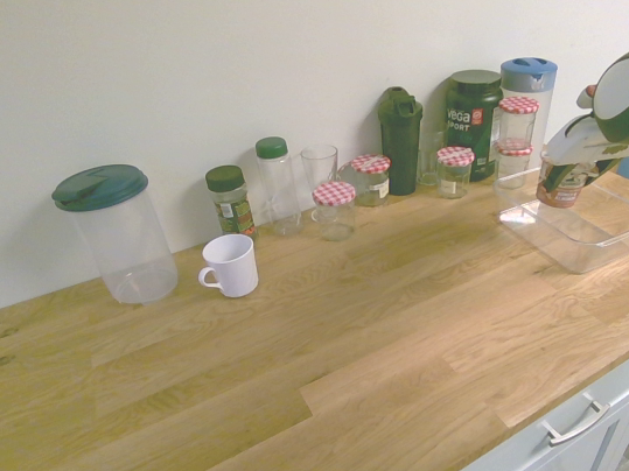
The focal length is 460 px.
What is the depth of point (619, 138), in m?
0.506
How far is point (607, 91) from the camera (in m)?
0.500
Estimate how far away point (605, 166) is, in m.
0.751
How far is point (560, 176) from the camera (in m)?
0.742
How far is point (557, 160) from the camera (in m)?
0.670
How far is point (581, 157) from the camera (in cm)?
68.0
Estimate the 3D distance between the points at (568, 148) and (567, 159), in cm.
2.7
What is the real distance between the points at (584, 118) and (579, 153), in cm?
6.4
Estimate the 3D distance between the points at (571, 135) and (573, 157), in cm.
4.4
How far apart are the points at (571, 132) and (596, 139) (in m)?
0.041
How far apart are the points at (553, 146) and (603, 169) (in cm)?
14.5
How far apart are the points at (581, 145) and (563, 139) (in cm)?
2.6
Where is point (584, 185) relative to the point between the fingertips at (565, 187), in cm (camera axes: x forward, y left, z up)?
-0.1, -3.2, 0.2
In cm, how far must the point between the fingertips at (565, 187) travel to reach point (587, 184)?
3.6
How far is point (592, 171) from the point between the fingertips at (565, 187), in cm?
4.8
